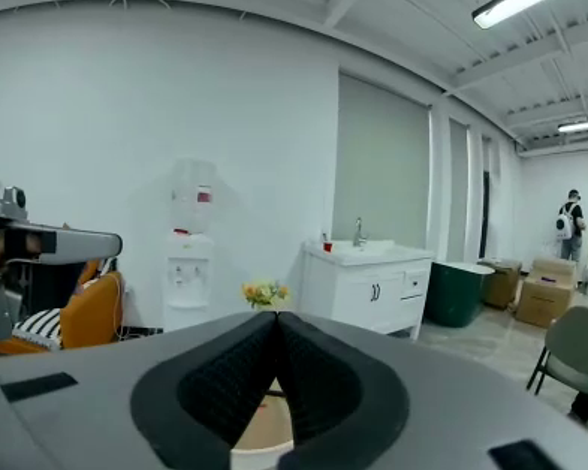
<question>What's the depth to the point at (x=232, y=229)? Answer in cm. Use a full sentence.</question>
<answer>The point at (x=232, y=229) appears at a camera distance of 165.7 cm.</answer>
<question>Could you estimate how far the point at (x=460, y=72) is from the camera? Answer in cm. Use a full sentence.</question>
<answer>Looking through the camera, the point at (x=460, y=72) is about 206.1 cm away.</answer>
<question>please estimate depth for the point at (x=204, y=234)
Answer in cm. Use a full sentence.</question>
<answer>Looking through the camera, the point at (x=204, y=234) is about 142.3 cm away.</answer>
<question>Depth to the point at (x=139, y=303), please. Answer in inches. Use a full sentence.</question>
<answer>The point at (x=139, y=303) appears at a camera distance of 58.2 in.</answer>
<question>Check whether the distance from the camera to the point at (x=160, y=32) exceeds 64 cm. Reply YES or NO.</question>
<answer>YES</answer>
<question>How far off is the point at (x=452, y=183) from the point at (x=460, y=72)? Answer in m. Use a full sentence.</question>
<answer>The vector from the point at (x=460, y=72) to the point at (x=452, y=183) has a length of 1.467 m.</answer>
